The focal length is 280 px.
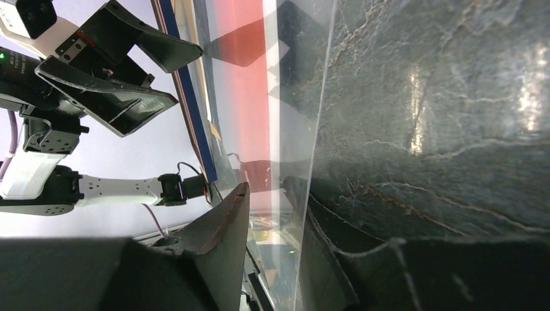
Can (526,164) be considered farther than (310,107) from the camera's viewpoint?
No

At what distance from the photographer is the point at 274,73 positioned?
0.137m

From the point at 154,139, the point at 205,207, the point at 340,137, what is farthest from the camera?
the point at 205,207

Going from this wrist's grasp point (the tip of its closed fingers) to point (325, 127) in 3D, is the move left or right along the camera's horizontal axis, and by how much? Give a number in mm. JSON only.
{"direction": "right", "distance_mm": 21}

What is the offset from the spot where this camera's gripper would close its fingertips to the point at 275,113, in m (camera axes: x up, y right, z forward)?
(0.039, 0.002, -0.003)

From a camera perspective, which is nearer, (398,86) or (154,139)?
(398,86)

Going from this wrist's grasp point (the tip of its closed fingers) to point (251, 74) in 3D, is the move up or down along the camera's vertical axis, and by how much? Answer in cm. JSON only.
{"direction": "up", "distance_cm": 6.8}

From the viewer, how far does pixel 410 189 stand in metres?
0.073

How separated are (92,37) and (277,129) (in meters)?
0.288

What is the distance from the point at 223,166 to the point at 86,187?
1.270 ft

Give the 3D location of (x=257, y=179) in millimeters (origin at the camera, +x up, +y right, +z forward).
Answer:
(-19, -13, 226)

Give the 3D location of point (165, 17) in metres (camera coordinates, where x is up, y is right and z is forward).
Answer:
(0.234, -0.182, 0.466)

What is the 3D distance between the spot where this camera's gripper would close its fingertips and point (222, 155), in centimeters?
26.3

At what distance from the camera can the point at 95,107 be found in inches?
11.53

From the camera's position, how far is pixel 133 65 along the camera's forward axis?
0.357 m

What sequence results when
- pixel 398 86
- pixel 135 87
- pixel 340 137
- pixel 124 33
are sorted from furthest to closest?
1. pixel 124 33
2. pixel 135 87
3. pixel 340 137
4. pixel 398 86

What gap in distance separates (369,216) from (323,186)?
0.029 metres

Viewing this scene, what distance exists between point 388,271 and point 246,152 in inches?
8.21

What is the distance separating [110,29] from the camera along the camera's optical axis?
0.330 metres

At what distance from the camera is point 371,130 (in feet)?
0.272

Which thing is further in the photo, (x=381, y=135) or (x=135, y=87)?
(x=135, y=87)

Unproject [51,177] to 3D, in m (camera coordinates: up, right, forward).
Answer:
(-0.043, -0.450, 0.562)

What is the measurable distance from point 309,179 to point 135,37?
321 millimetres

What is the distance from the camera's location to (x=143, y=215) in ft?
3.546

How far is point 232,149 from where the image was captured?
0.308 meters

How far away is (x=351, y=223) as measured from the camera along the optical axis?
10.6 cm
